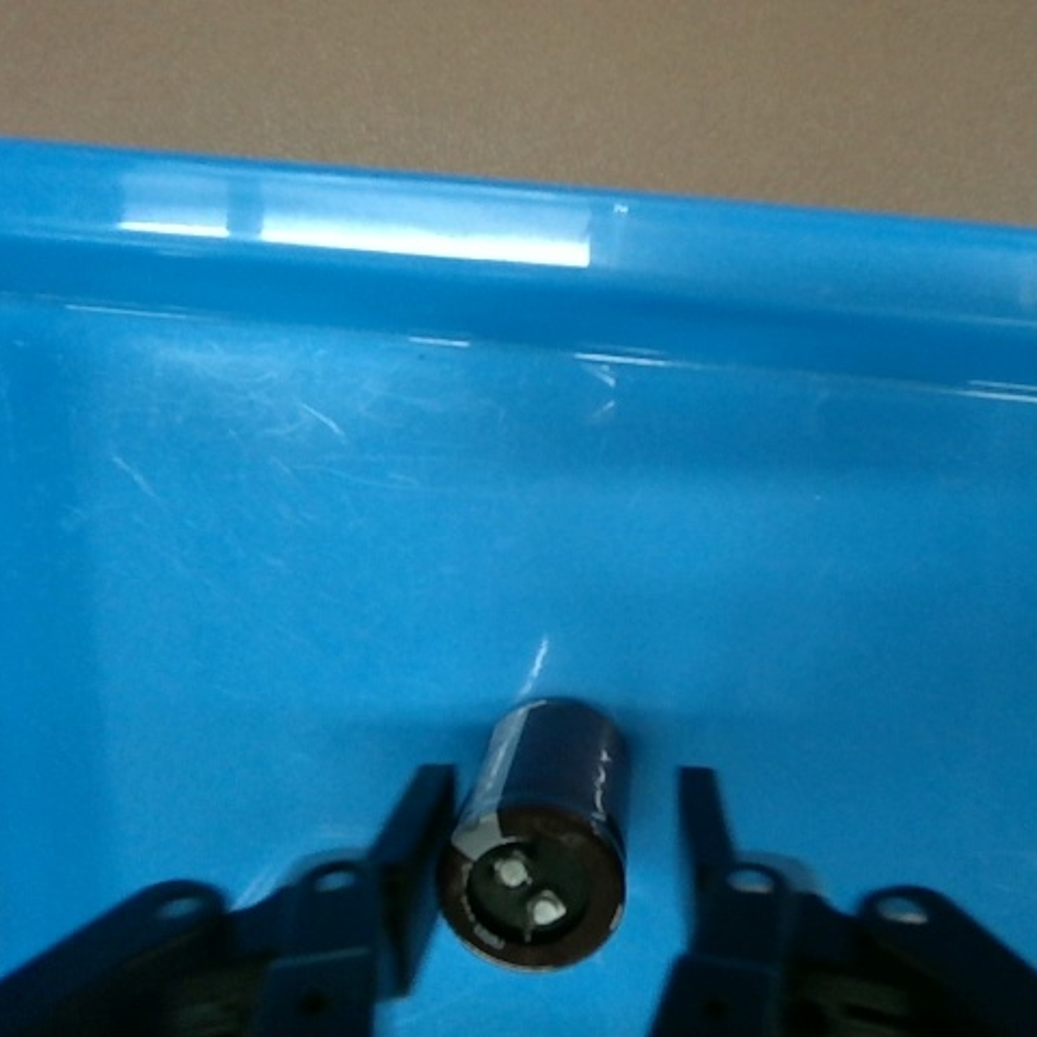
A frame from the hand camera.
Input: Report the longest visible dimension of the capacitor at (530, 876).
1. 204 mm
2. 48 mm
3. 99 mm
Output: 2
Input: For a 60 mm opening, is the capacitor at (530, 876) narrow enough?
1. Yes
2. No
Output: 1
Input: depth from camera for the blue tray at (904, 517)
1. 285 mm
2. 157 mm
Output: 2
Input: Tell me how far into the scene the capacitor at (530, 876) sits, measured from the camera.
1. 438 mm
2. 237 mm
3. 129 mm
Output: 3
